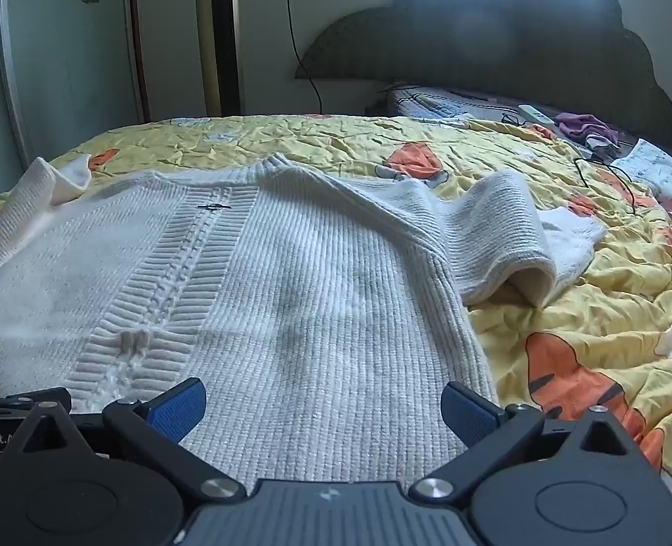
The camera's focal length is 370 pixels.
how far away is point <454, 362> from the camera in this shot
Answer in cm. 20.7 centimeters
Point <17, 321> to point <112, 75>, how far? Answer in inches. 55.5 inches
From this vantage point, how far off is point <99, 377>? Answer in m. 0.194 meters
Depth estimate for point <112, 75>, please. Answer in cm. 114.0 centimeters
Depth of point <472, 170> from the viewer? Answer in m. 0.478 meters
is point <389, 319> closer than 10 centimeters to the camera no
